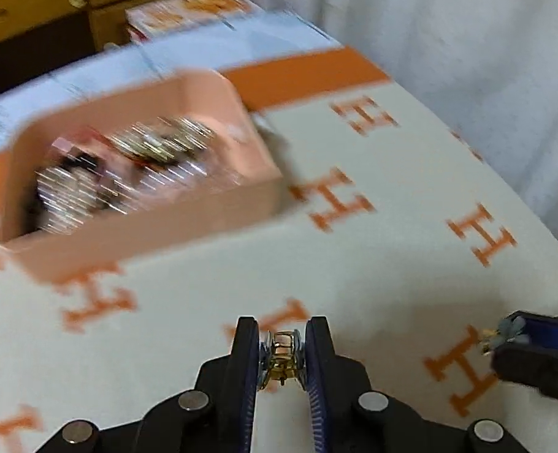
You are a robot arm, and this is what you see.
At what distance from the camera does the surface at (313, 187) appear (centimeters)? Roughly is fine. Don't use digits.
Twenty-seven centimetres.
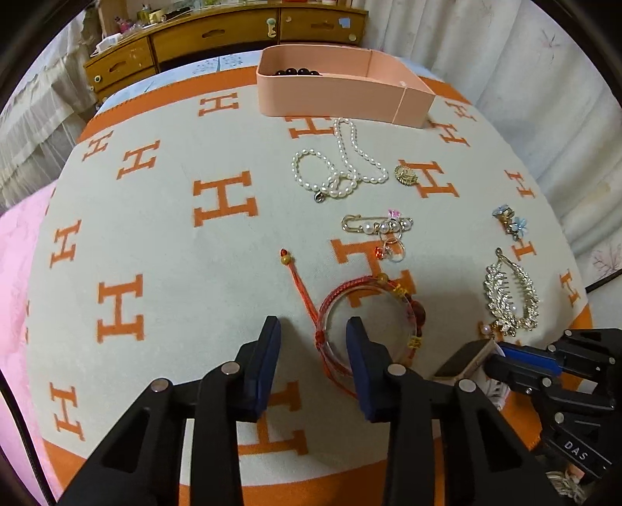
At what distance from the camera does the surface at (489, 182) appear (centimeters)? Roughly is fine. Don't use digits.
Twenty centimetres.
